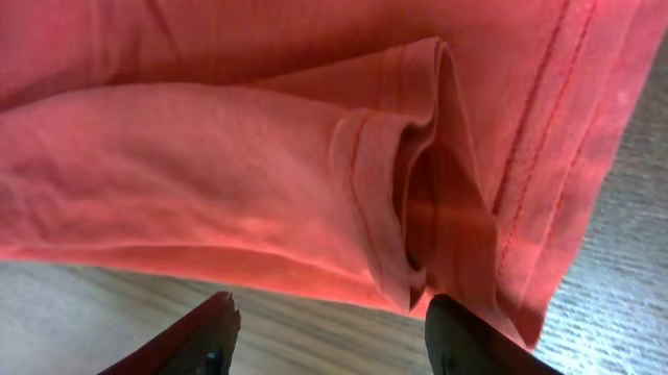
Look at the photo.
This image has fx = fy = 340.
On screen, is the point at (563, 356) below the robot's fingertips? yes
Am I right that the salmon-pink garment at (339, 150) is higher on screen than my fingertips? yes
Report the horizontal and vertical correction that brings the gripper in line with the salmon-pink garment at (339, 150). 0.2 centimeters right, 4.1 centimeters up
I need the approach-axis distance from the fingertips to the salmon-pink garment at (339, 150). around 1.9 centimeters
